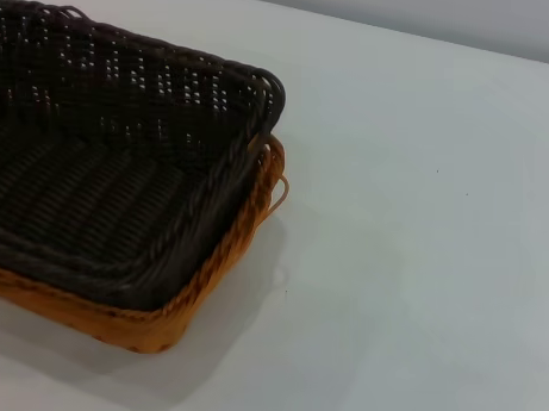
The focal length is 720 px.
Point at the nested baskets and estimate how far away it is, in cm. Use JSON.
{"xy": [118, 193], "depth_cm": 57.2}
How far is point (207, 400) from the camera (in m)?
0.490
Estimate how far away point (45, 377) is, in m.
0.493
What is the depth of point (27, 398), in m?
0.484
